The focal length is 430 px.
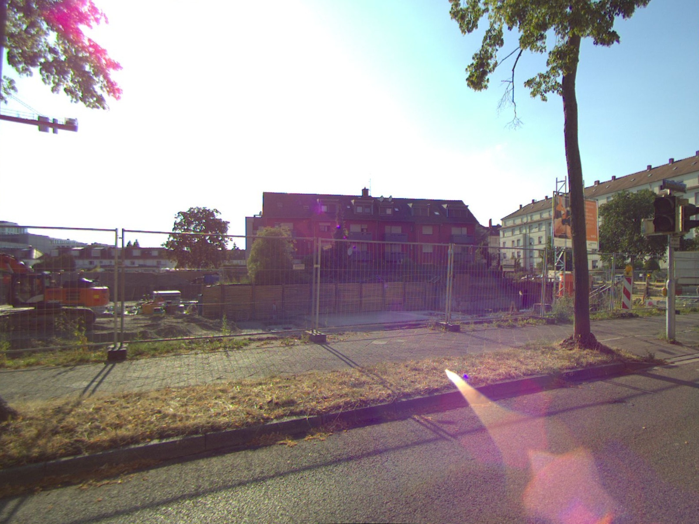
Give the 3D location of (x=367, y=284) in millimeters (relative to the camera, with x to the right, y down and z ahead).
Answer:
(2019, 2411, 48954)

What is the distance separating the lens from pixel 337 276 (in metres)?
49.0

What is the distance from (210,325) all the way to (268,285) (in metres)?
11.9

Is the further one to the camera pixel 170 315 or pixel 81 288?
pixel 170 315

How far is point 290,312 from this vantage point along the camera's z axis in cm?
4472

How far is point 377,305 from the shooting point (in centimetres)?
4964

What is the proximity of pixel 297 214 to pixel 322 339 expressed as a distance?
184 feet

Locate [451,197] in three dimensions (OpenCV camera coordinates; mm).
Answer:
(17923, -10956, 74642)

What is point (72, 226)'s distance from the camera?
6823 millimetres

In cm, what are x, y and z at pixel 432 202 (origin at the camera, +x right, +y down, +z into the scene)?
(1398, -967, 7197)

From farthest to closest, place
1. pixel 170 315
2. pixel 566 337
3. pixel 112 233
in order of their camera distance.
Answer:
pixel 170 315, pixel 566 337, pixel 112 233

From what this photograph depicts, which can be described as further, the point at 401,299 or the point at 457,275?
the point at 457,275

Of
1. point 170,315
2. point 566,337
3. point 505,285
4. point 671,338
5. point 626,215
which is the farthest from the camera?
point 505,285

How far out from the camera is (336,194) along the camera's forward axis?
69.1 m

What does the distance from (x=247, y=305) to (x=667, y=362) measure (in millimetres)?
38886

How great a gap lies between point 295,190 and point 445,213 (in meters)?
24.3

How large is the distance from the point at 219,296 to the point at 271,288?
507cm

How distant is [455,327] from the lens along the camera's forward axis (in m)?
9.89

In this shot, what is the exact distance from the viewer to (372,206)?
67.1 m

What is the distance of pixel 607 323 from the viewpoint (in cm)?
1063

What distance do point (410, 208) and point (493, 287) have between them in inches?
712

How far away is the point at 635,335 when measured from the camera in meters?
9.10

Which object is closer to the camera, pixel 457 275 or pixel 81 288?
pixel 81 288
